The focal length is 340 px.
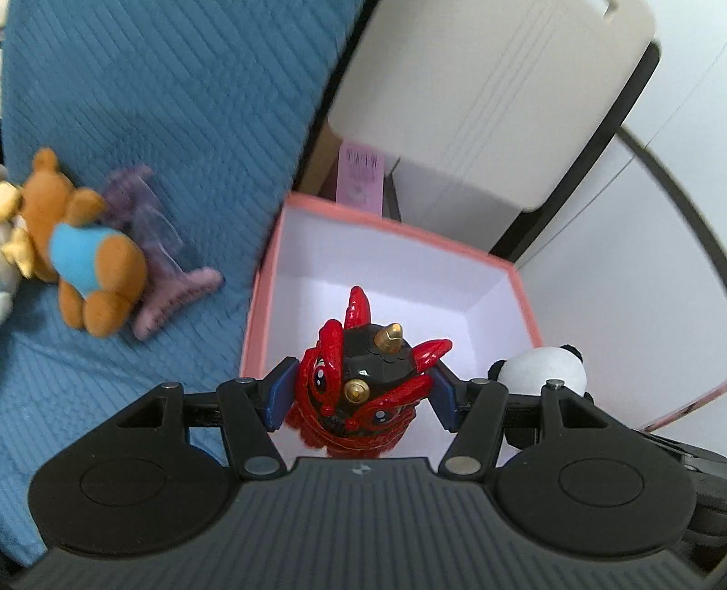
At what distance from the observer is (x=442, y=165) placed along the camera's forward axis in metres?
0.35

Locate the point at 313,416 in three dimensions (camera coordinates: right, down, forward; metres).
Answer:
(-0.020, 0.051, 0.127)

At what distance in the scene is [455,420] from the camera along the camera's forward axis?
0.10 m

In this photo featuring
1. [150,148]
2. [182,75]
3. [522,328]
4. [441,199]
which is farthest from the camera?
[441,199]

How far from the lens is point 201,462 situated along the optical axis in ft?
0.19

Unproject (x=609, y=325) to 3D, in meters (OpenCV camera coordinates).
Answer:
(0.311, 0.048, 0.351)

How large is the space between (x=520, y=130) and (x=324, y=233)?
0.801ft

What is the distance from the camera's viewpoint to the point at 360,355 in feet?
0.41

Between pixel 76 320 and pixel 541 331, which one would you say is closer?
pixel 76 320

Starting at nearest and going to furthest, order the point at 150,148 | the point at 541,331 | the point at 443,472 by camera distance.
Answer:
the point at 443,472
the point at 150,148
the point at 541,331

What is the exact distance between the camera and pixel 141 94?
0.642 feet

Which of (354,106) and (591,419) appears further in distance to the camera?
(354,106)

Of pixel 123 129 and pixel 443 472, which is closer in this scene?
pixel 443 472

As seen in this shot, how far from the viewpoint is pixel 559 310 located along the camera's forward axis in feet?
1.48

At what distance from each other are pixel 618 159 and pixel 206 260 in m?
0.58

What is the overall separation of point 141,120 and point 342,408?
0.895 ft

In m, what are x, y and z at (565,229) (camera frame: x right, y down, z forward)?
(0.328, -0.096, 0.483)

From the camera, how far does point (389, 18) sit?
0.22m

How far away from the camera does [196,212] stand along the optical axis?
0.931ft

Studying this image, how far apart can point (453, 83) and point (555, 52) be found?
0.12 metres

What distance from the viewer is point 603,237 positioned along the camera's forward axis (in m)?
0.40

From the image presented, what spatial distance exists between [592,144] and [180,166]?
1.490 ft

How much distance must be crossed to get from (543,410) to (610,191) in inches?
19.30
